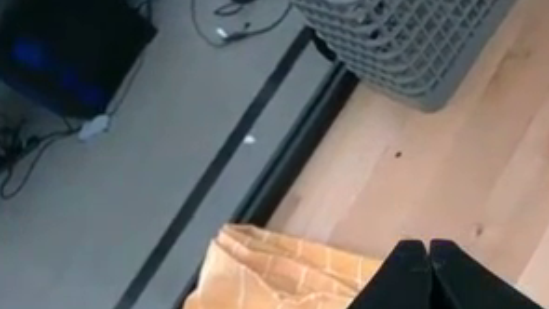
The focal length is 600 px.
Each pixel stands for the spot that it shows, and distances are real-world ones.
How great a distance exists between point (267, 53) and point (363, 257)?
1642 mm

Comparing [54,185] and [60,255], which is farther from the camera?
[54,185]

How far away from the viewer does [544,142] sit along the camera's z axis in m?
0.38

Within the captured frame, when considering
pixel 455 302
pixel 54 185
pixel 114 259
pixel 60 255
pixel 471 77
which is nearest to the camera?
pixel 455 302

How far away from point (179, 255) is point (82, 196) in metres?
0.61

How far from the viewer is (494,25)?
0.44 metres

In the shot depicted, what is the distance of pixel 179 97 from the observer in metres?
2.17

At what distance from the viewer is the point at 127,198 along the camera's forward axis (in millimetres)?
2065

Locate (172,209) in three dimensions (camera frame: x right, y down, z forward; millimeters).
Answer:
(-304, 169, 1901)

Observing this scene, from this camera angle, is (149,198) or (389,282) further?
(149,198)

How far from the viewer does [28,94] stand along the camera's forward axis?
2283 mm

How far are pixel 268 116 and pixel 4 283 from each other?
1157 millimetres

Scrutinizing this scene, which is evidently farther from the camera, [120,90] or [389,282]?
[120,90]

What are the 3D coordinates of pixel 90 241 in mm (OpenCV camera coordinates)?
(-593, 285, 2075)

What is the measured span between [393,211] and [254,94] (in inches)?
60.31

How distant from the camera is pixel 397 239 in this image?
0.41 m

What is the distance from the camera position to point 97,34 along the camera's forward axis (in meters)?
2.35

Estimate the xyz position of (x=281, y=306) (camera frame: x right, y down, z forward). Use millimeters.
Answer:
(6, 106, 422)

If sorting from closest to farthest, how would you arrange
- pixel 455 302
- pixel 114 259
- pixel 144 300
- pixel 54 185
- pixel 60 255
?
pixel 455 302, pixel 144 300, pixel 114 259, pixel 60 255, pixel 54 185

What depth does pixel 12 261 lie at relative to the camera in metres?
2.29

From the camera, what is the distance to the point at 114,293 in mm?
1873

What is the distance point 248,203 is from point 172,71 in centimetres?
184.7

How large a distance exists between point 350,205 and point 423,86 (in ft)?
0.34
